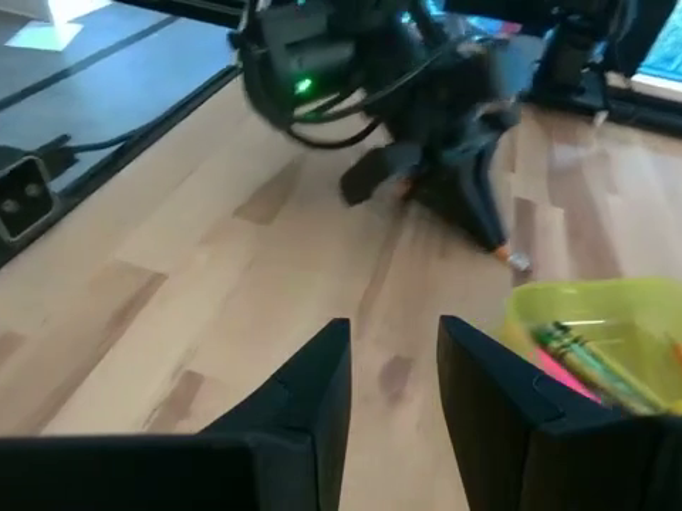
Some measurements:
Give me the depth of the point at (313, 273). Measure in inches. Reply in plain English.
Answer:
About 12.4 in from the camera.
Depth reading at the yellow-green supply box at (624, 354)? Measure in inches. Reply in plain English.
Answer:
That's 11.6 in.
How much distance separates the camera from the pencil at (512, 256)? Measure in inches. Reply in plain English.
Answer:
The depth is 13.9 in.
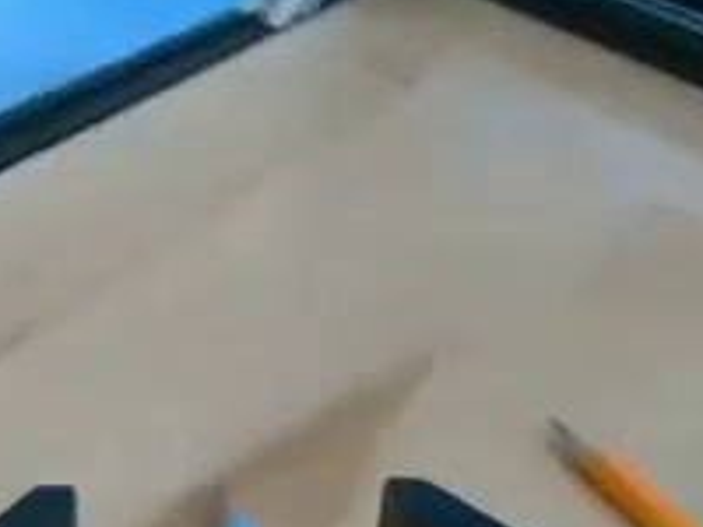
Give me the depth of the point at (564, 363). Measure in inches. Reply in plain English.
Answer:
About 11.9 in from the camera.
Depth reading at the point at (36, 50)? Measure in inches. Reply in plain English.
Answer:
That's 78.7 in.
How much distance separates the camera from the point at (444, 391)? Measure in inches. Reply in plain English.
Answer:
The depth is 11.0 in.
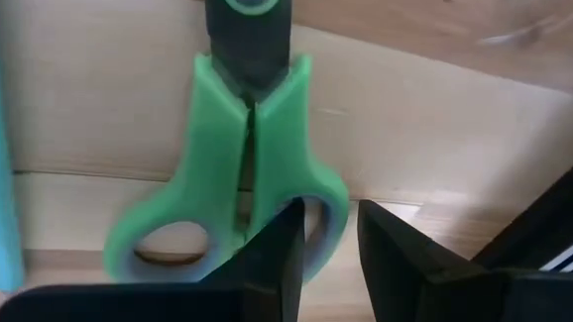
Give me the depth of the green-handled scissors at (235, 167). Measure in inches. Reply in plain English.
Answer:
About 3.4 in from the camera.
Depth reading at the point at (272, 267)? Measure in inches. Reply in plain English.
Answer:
That's 2.5 in.
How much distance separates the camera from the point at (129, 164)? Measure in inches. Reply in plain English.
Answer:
The depth is 3.8 in.
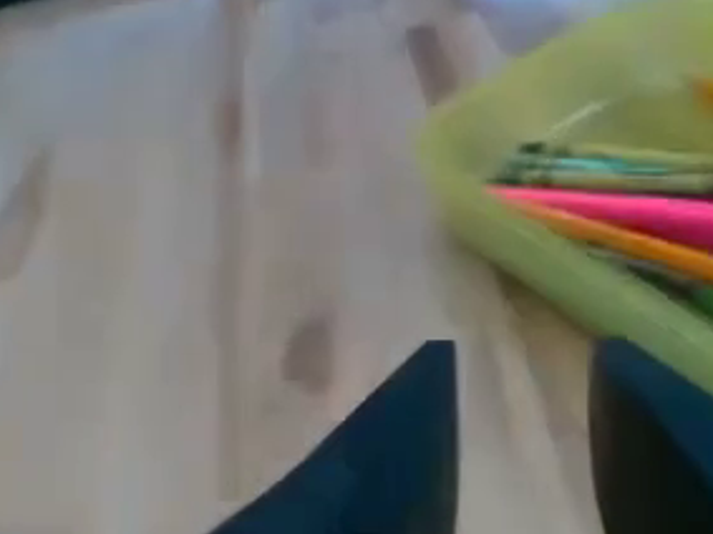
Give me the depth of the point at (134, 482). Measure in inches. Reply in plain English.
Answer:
About 10.0 in from the camera.
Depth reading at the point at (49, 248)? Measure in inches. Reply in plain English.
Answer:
That's 14.2 in.
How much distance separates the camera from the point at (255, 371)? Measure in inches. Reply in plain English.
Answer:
The depth is 10.9 in.
